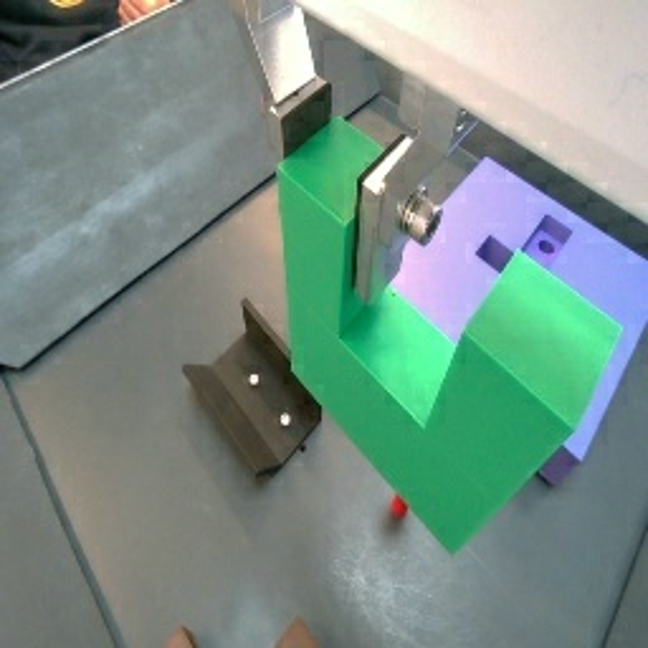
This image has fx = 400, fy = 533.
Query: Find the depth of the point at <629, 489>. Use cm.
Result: About 38.0cm.
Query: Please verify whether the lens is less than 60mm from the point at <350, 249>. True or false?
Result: False.
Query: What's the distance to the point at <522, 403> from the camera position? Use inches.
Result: About 3.8in.
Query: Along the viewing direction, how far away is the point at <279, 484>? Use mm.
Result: About 385mm.
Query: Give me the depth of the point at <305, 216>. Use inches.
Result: About 5.1in.
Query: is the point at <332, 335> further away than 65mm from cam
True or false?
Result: True.
